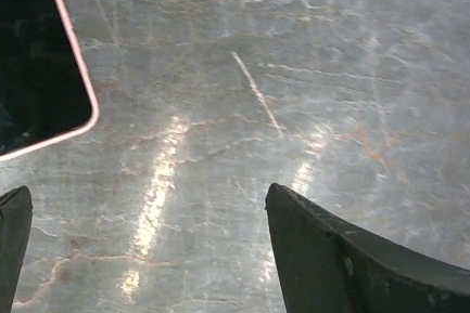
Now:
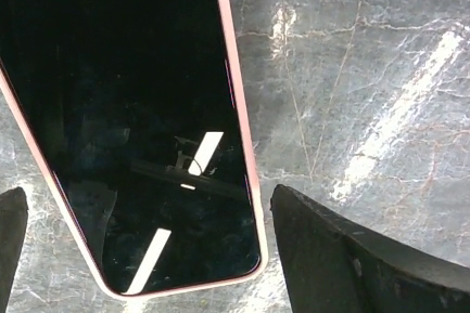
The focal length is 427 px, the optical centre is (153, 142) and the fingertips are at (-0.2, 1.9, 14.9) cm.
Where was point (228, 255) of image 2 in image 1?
[68, 105]
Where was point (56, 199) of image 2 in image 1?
out of view
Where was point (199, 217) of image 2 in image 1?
[39, 70]
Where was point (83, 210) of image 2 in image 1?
out of view
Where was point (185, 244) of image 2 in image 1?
[34, 95]
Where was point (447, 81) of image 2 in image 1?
out of view
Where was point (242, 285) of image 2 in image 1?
[89, 146]
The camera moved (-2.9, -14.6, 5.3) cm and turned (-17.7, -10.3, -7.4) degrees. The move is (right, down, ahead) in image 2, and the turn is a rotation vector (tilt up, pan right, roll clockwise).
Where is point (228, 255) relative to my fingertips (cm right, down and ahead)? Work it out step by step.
Match in image 1: (68, 105)
Lens distortion: small
Corrected for the turn = (68, 105) rotated by (17.7, 10.3, 7.4) degrees = (157, -41)
Disparity in y = -41 - 255 = -296 px
Pixels from centre = -41 - 142 = -183 px
Depth = (focal length * move down - pixels from centre * move ahead) / disparity = (427 * (-14.6) - (-183) * 5.3) / (-296) = (-6234.2 - (-969.9)) / (-296) = -5264.3 / (-296) = 17.8 cm
Right of the camera = (x - centre x) * depth / focal length = (228 - 153) * 17.8 / 427 = 3.1 cm
Down from the camera = (y - centre y) * depth / focal length = (255 - 142) * 17.8 / 427 = 4.7 cm
Offset = (right, down, depth) - fingertips = (3.1, 4.7, 17.8) - (-0.2, 1.9, 14.9) = (3.3, 2.8, 2.9) cm
Between the fingers? no
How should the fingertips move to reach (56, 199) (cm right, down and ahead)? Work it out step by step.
Match in image 1: out of view, so can't triangulate
Depth: about 16.1 cm
Right of the camera = (x - centre x) * depth / focal length = (56 - 153) * 16.1 / 427 = -3.7 cm
Down from the camera = (y - centre y) * depth / focal length = (199 - 142) * 16.1 / 427 = 2.1 cm
Offset = (right, down, depth) - fingertips = (-3.7, 2.1, 16.1) - (-0.2, 1.9, 14.9) = (-3.5, 0.2, 1.2) cm
Between the fingers? maybe
